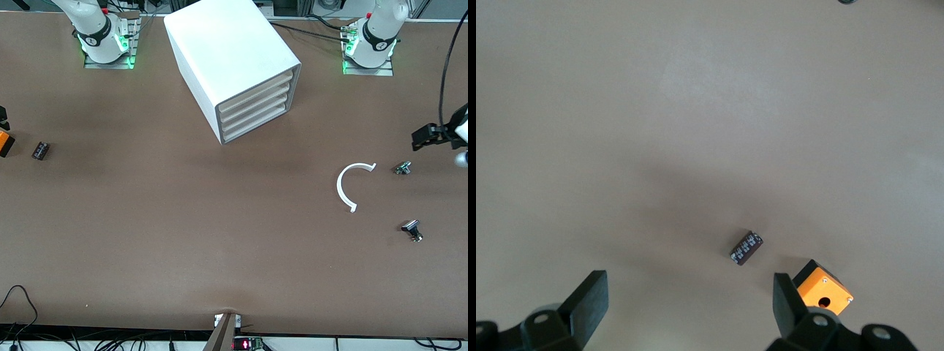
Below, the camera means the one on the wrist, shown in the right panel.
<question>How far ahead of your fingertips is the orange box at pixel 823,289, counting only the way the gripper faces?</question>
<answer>12.0 inches</answer>
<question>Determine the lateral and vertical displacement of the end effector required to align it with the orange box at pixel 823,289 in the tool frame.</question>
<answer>8.2 inches to the right, 6.8 inches down</answer>
